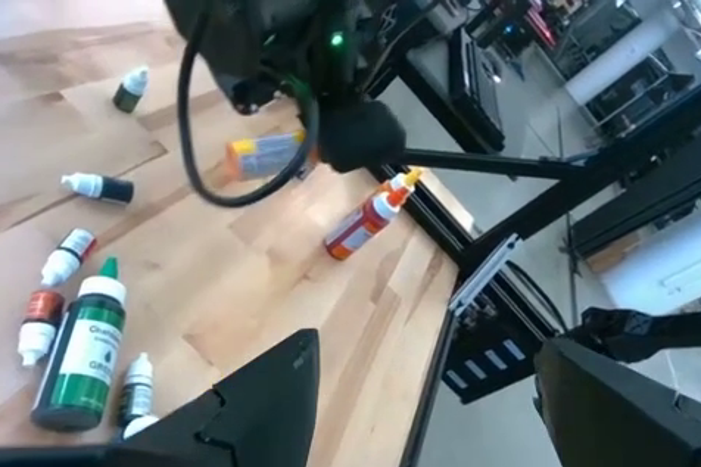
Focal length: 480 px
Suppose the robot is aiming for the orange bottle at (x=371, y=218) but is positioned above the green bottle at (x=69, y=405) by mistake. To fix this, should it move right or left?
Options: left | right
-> right
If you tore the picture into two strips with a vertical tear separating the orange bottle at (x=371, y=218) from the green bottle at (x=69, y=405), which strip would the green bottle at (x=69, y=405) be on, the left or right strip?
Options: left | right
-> left
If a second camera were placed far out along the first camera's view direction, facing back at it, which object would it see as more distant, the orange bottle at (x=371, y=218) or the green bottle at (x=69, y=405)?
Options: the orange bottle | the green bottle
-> the green bottle
